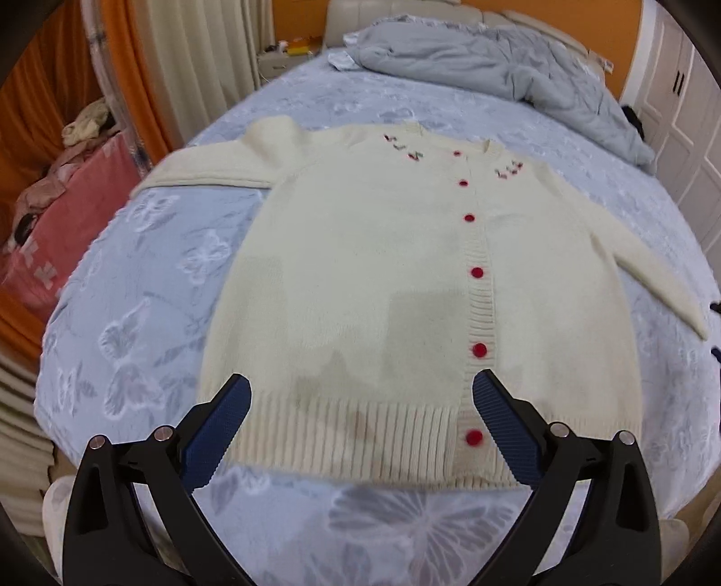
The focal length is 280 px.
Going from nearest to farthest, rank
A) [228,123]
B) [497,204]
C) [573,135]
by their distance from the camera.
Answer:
1. [497,204]
2. [228,123]
3. [573,135]

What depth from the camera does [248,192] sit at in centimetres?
34.2

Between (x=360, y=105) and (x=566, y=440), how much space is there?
66.6 centimetres

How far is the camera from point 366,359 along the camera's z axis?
0.216m

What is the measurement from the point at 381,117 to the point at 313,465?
0.585 m

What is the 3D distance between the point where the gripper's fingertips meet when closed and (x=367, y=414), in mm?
88

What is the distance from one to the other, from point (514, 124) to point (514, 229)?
19.41 inches

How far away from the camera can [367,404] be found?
7.87 inches

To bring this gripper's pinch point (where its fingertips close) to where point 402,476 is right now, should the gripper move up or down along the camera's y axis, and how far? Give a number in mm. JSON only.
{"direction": "down", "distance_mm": 100}

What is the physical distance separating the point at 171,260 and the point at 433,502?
363 mm

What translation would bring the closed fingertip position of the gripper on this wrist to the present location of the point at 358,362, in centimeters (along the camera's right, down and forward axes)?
(-0.1, 2.0, 8.5)

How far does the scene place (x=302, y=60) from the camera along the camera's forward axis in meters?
1.223

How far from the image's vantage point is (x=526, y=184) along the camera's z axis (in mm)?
383

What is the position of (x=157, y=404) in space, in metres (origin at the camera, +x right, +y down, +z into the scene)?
(-0.186, 0.102, 0.191)

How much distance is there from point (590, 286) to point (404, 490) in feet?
1.079

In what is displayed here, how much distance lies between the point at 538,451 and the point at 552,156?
0.678m

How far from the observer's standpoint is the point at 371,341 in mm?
223

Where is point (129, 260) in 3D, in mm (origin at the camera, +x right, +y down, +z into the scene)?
(-311, -44, 278)

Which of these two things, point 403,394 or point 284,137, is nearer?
point 403,394

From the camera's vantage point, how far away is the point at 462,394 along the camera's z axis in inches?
7.75

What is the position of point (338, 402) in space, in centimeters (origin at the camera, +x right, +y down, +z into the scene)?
(-1.6, 8.4, 20.3)

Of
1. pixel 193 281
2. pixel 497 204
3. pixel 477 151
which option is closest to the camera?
pixel 193 281

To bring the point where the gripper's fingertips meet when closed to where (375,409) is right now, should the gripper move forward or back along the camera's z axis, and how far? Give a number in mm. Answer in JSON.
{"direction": "forward", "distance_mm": 68}

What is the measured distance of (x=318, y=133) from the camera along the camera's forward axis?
16.79 inches

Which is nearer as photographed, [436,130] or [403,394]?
[403,394]

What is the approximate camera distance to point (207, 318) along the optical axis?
0.239 m

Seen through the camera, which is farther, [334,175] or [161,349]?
[334,175]
